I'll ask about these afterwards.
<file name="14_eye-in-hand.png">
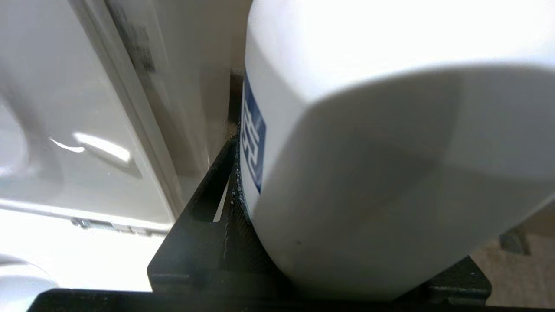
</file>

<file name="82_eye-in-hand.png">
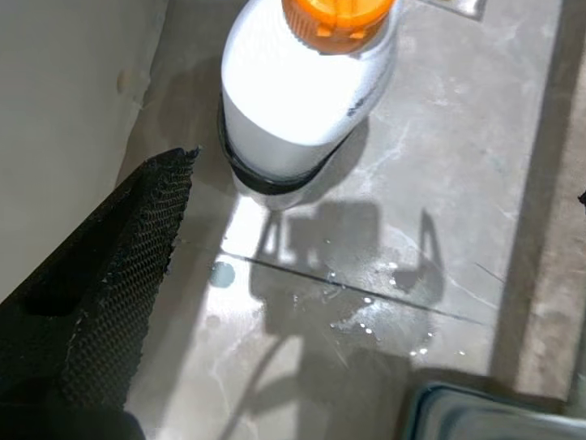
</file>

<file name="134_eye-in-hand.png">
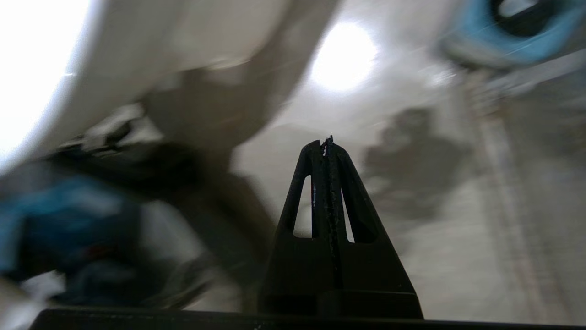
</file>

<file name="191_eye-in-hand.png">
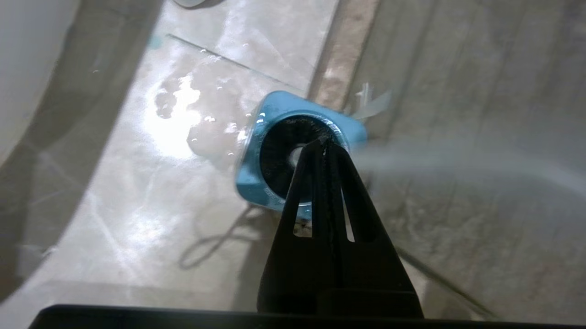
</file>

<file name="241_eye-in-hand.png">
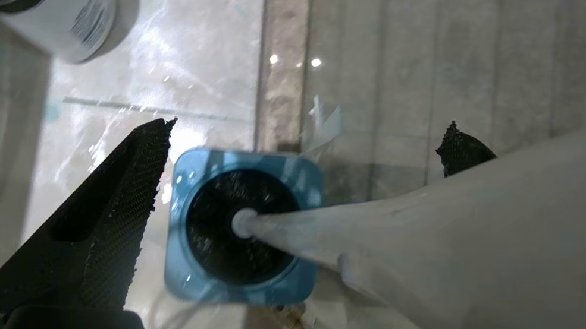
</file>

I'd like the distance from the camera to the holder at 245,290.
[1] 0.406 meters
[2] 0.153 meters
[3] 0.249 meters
3

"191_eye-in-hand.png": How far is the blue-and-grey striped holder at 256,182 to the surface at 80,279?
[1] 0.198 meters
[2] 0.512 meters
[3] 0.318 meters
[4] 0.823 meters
3

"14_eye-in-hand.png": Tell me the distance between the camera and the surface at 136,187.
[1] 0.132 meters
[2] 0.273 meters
2

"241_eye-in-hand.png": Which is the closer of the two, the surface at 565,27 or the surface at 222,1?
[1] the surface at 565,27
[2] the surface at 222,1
2

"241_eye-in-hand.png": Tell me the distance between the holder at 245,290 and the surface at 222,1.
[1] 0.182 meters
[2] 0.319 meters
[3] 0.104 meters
2

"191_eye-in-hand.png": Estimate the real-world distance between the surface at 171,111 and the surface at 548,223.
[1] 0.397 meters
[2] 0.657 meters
2

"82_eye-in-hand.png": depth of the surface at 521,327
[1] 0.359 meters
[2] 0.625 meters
1

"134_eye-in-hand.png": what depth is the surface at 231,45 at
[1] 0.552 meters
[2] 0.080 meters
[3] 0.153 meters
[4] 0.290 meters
1

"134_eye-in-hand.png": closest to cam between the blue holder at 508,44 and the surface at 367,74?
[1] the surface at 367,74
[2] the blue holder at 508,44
2

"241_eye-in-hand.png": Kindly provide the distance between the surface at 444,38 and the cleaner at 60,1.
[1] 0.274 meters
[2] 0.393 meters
2

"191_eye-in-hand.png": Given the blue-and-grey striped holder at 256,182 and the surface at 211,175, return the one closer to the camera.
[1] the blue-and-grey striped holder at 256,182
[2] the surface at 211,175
1

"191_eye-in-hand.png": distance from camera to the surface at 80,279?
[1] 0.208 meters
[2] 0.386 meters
2

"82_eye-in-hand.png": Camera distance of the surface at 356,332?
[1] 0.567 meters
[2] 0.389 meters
2

